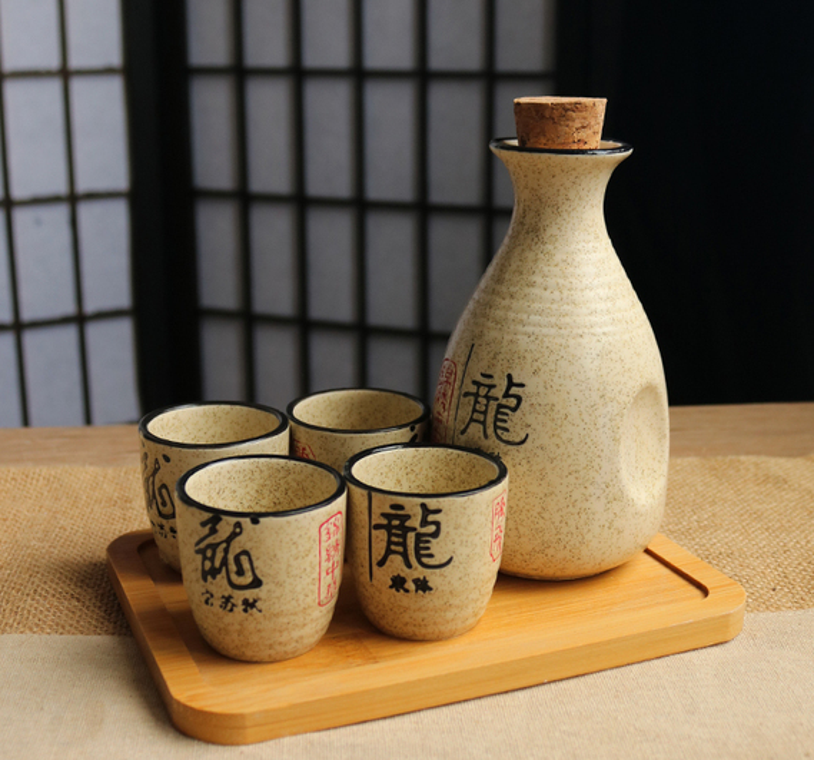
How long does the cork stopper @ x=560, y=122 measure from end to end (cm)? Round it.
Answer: 3 centimetres
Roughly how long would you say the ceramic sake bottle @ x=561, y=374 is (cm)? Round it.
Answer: 16 centimetres
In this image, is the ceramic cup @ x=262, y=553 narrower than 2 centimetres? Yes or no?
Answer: no
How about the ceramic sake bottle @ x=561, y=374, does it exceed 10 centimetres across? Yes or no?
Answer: no
